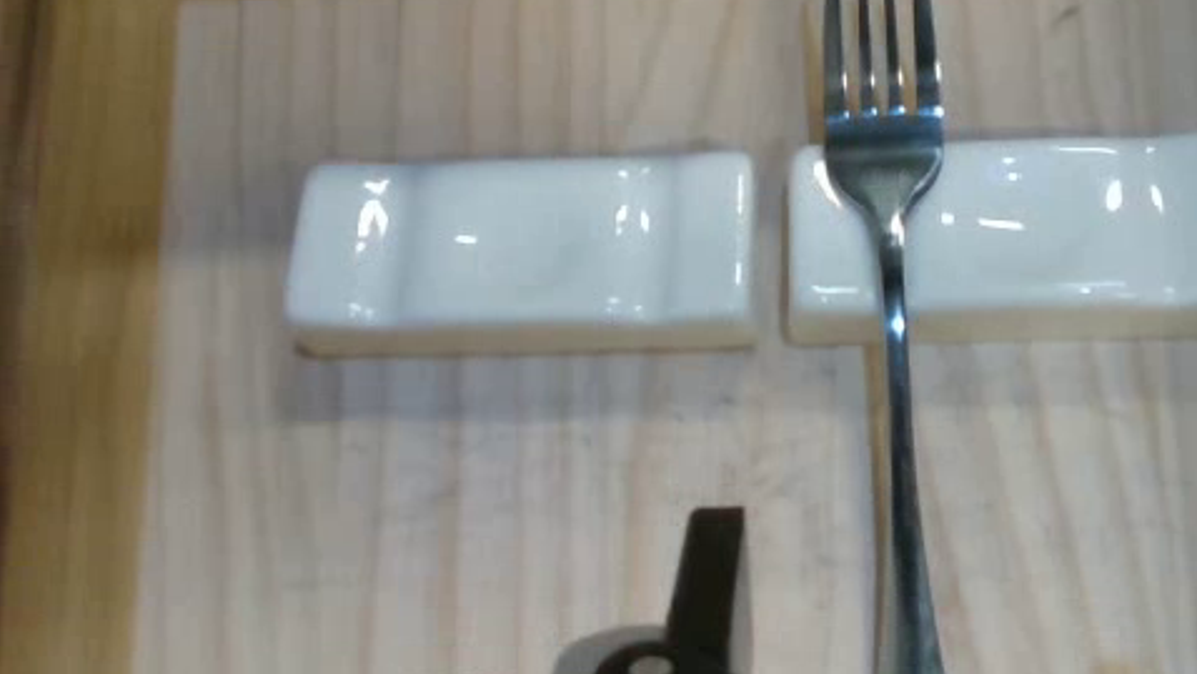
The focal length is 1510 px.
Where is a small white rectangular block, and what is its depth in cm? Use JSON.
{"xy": [602, 254], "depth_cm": 33.5}
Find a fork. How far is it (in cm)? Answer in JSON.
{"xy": [885, 149], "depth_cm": 33.2}
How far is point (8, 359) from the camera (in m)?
0.25
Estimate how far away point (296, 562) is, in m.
0.34
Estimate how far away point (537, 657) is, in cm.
33.2
